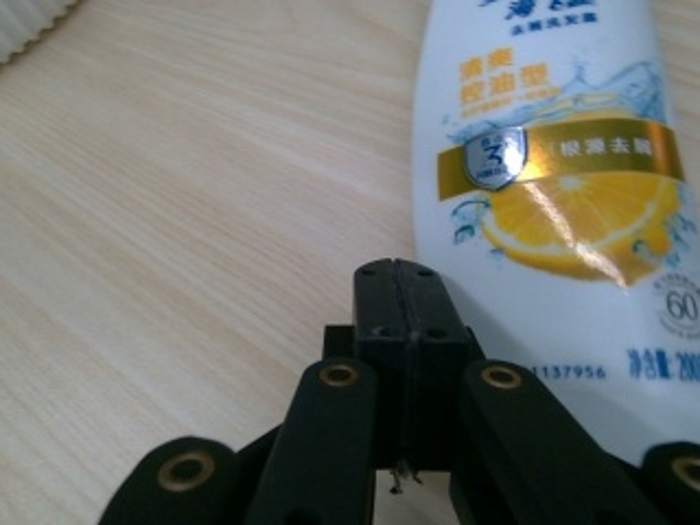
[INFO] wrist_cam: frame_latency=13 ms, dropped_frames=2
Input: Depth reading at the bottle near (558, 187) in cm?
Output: 10.4 centimeters.
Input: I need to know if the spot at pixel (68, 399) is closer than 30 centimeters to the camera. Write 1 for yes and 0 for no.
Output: 1
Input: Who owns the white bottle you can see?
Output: I can't tell who owns it from a photo.
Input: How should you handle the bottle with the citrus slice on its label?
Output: Grip it firmly but gently around the sides, without squeezing hard enough to push out what's inside.
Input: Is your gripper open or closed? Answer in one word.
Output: Closed
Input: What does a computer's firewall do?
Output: It filters network traffic.
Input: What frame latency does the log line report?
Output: The log line reports a frame latency of 13 ms.
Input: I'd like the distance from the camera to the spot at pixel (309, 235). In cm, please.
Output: 14.0 centimeters.
